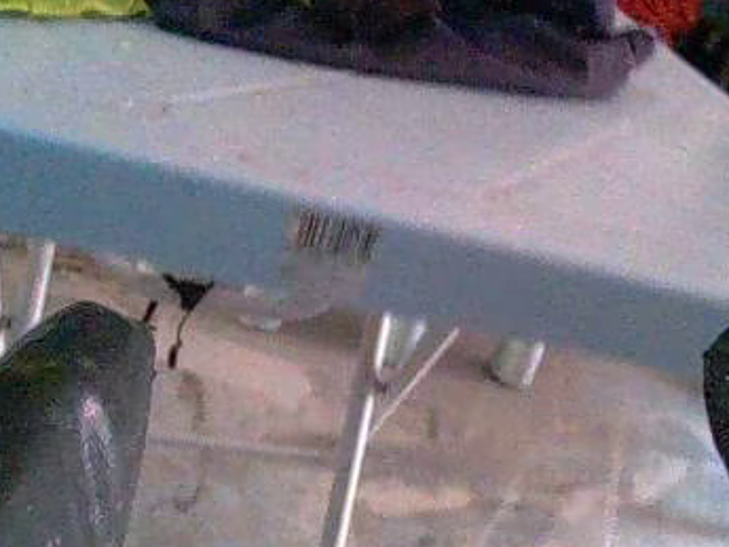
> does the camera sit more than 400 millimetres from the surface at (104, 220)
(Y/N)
N
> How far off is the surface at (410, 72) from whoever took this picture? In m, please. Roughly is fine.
I'd say 0.41 metres.
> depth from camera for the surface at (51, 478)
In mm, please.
The depth is 69 millimetres.
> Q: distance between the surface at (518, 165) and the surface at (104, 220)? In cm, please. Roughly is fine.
Roughly 18 centimetres in a straight line.
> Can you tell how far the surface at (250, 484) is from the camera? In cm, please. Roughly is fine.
About 116 centimetres from the camera.
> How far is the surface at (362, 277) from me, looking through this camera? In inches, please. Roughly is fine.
11 inches from the camera.
